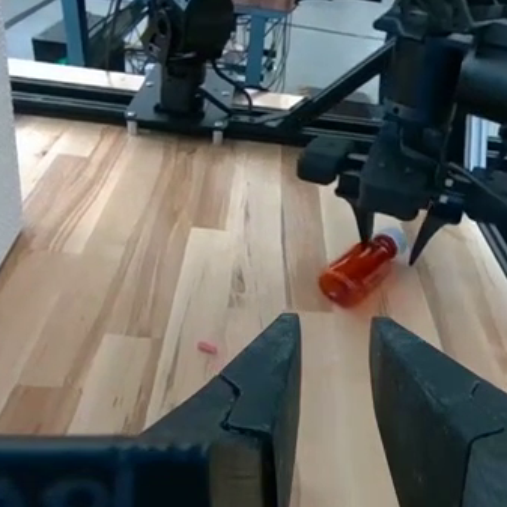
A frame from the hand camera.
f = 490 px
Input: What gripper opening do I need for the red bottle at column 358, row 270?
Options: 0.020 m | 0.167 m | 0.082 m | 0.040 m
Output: 0.040 m
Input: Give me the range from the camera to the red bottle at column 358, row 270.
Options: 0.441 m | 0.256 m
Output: 0.441 m
